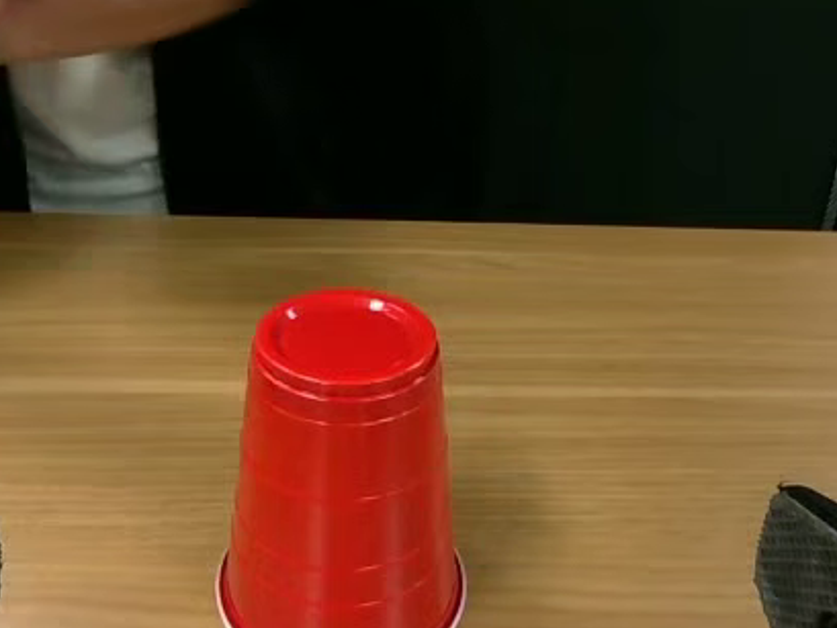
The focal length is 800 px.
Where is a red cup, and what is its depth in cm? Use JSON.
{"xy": [338, 575], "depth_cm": 26.4}
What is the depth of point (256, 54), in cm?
66.4
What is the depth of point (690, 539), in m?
0.342
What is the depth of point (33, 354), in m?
0.454
